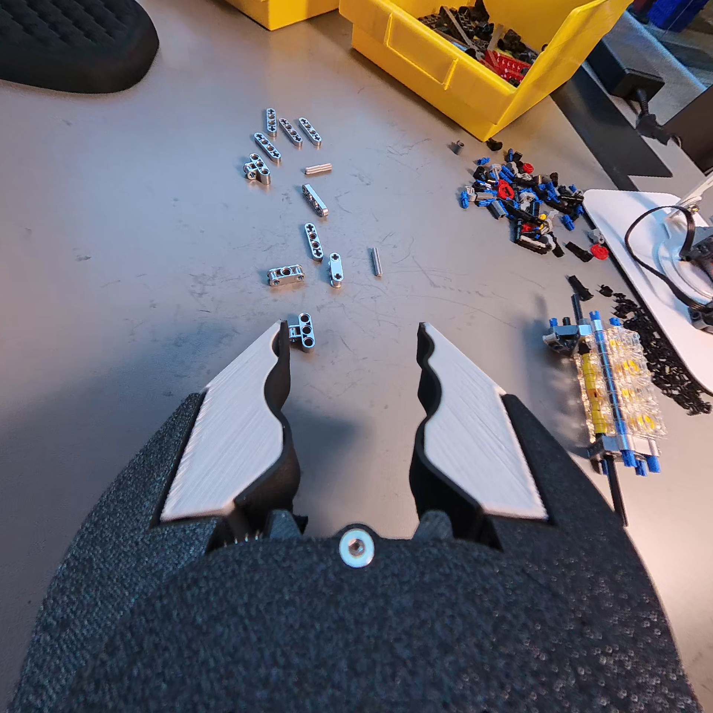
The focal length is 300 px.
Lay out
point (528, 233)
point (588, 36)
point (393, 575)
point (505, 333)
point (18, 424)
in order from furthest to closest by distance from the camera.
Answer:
point (588, 36), point (528, 233), point (505, 333), point (18, 424), point (393, 575)

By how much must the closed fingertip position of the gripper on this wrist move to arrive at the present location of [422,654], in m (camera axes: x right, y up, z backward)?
(0.009, -0.055, 0.112)

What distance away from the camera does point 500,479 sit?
0.221ft

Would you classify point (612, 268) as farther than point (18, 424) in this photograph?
Yes

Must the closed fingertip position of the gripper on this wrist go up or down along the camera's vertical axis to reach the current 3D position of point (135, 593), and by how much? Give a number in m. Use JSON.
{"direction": "down", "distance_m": 0.054}

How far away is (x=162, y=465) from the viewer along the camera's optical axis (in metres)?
0.07

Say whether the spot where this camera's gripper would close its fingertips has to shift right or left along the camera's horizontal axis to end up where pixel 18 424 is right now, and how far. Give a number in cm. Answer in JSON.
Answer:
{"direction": "left", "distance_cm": 15.4}

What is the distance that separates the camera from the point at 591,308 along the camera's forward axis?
24.6 centimetres

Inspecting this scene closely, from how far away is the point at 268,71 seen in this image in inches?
11.21

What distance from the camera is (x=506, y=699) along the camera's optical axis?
0.04 metres

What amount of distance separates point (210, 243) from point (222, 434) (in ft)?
0.53

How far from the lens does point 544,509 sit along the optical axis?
62 millimetres

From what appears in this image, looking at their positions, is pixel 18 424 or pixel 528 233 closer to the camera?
pixel 18 424

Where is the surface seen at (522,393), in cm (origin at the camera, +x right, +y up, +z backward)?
(11.1, -2.4, -20.0)

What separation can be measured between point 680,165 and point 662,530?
472mm

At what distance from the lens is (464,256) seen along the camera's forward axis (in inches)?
9.46

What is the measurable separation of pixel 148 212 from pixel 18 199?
69 millimetres

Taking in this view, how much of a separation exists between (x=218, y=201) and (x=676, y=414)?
365mm

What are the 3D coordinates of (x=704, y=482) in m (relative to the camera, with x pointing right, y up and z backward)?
(0.233, -0.084, -0.200)

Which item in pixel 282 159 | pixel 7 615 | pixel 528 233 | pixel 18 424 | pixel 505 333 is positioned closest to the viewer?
pixel 7 615

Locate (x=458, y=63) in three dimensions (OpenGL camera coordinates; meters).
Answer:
(0.090, 0.261, -0.266)

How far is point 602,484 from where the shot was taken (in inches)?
7.28

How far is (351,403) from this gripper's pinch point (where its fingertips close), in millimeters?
46

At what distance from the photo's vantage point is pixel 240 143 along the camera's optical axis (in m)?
0.24

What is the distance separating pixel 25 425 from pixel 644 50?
15.504 feet

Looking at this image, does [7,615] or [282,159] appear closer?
[7,615]

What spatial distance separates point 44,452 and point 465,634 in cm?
18.1
